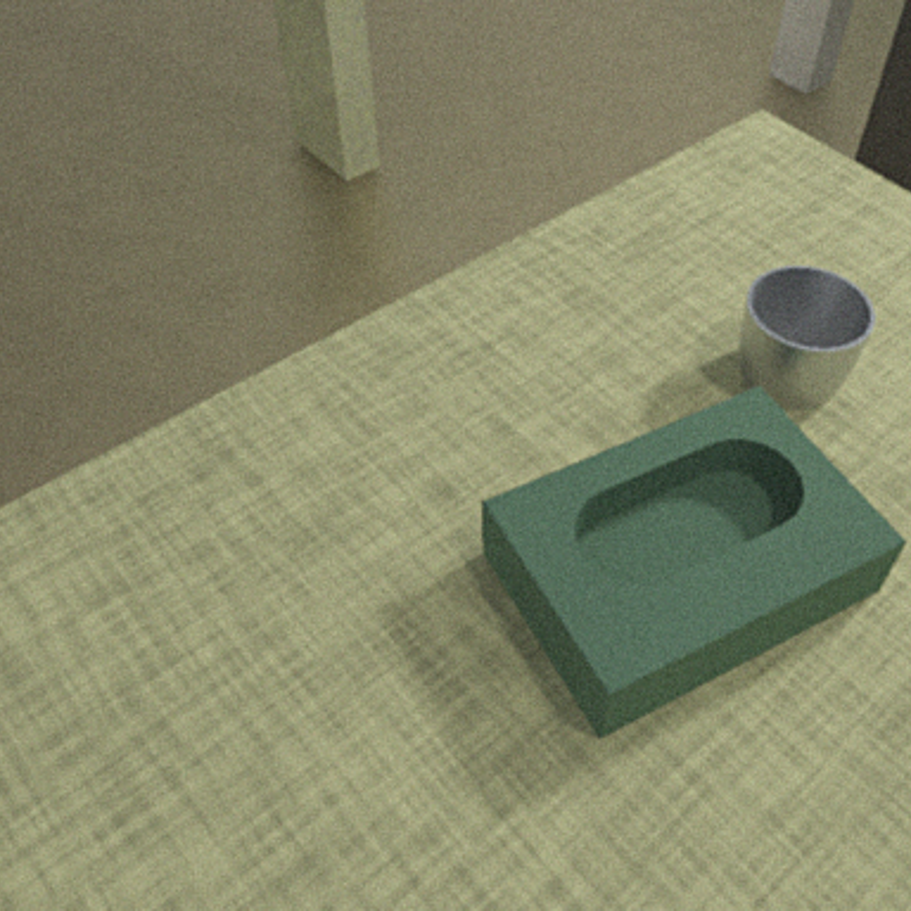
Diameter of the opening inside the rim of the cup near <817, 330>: 4.8 cm
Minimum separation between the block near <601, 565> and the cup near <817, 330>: 1.9 cm
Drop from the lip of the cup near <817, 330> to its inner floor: 3.6 cm
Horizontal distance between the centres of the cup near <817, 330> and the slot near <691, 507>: 11.2 cm
